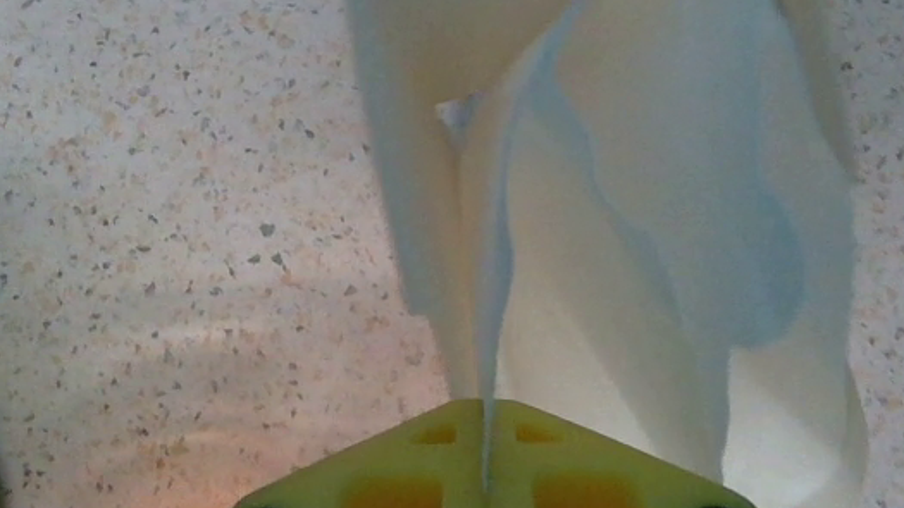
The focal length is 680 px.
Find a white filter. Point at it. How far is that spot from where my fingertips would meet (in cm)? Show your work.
Where the fingertips would meet: at (487, 436), depth: about 9.3 cm
White filter: at (625, 243), depth: about 16.9 cm
Forward = object depth - fingertip depth = 16.9 - 9.3 = 7.6 cm
Right of the fingertips: about 3.6 cm
Down from the fingertips: about -2.0 cm
Total distance = sqrt(forward^2 + right^2 + down^2) = sqrt(7.6^2 + 3.6^2 + (-2.0)^2) = 8.6 cm
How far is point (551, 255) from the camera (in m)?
0.166
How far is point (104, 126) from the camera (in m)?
0.199
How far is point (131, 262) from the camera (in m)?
0.193
